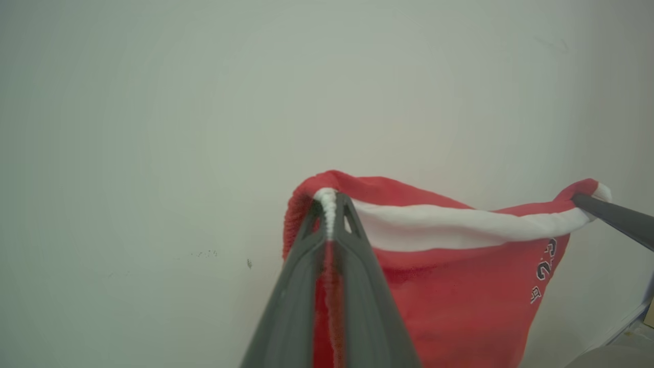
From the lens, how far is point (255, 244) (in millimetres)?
235

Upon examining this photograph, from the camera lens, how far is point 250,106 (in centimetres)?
21.4

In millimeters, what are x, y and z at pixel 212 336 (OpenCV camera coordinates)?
(-112, 137, 233)

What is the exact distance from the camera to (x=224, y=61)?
0.200m

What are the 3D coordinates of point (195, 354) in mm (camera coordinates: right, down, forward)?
(-127, 154, 230)

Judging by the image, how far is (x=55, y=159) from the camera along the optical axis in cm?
16.7

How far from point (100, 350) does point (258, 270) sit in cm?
14.7

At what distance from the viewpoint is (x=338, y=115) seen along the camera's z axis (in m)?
0.247

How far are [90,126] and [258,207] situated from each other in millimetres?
140

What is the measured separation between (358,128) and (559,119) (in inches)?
14.12

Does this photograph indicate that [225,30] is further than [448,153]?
No

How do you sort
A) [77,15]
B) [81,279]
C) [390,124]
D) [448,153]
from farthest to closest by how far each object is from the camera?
[448,153] → [390,124] → [81,279] → [77,15]

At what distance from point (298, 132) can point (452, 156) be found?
0.694 ft

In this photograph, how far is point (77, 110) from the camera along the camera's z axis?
0.168 m

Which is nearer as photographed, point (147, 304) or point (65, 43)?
point (65, 43)

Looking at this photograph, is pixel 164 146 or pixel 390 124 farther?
pixel 390 124

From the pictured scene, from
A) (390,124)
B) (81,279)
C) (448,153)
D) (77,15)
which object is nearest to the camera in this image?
(77,15)

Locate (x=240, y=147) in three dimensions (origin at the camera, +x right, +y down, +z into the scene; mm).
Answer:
(-77, -42, 216)

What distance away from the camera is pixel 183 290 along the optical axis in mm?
216

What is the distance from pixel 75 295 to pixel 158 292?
0.059 metres

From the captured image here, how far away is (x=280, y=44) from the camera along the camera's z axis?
0.214 m

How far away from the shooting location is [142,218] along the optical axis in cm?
19.5

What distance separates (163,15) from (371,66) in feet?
0.609
